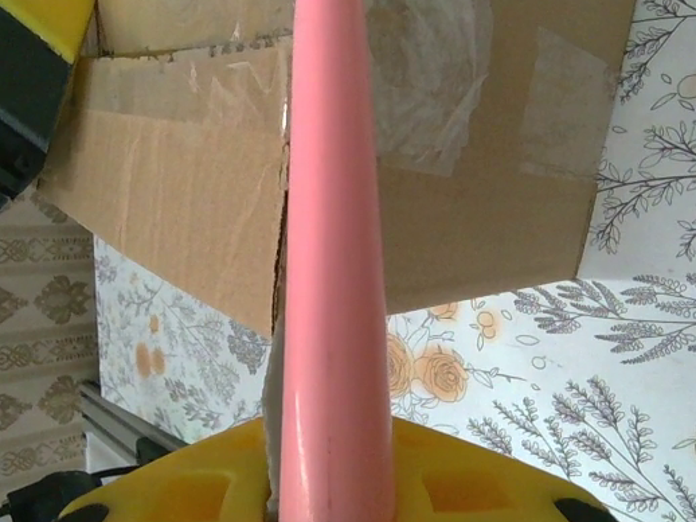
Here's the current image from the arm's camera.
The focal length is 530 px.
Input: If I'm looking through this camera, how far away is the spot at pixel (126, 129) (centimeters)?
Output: 17.6cm
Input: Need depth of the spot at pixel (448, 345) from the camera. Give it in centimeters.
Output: 28.4cm
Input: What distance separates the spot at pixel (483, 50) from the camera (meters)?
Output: 0.153m
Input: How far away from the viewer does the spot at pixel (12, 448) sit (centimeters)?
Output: 68.2cm
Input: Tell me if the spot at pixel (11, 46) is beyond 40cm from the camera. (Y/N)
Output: N
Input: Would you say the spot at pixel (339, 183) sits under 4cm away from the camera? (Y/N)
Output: N
